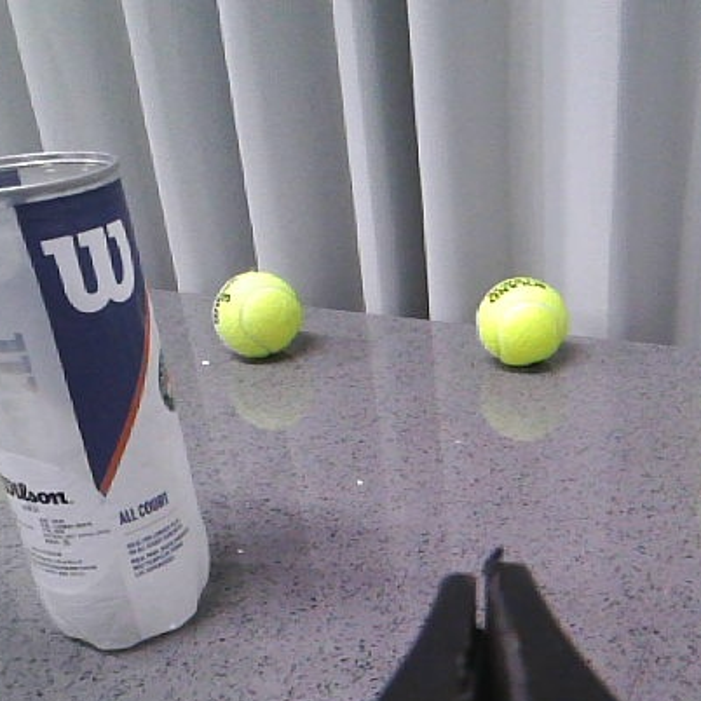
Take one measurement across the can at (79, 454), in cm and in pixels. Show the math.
True size: about 21.2 cm
Edge pixels: (8, 157), (125, 645)
Size in pixels = sqrt((125 - 8)^2 + (645 - 157)^2) = 502 px
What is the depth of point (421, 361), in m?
0.67
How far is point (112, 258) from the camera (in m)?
0.32
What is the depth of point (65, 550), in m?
0.36
